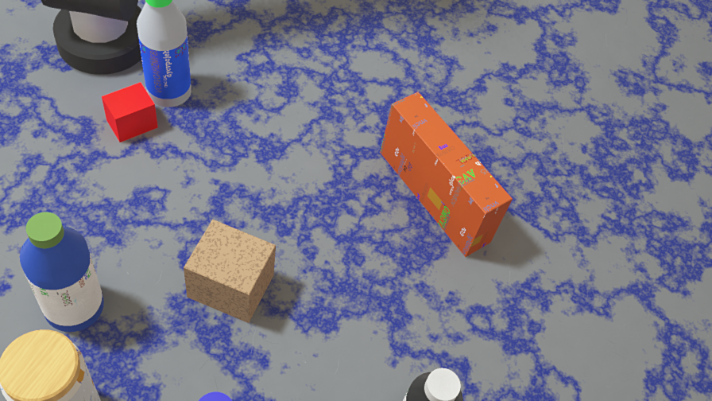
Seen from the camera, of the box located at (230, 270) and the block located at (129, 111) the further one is the block.
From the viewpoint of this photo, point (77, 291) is seven hundred seventy-two millimetres away.
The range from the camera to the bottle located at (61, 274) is seven hundred forty millimetres.
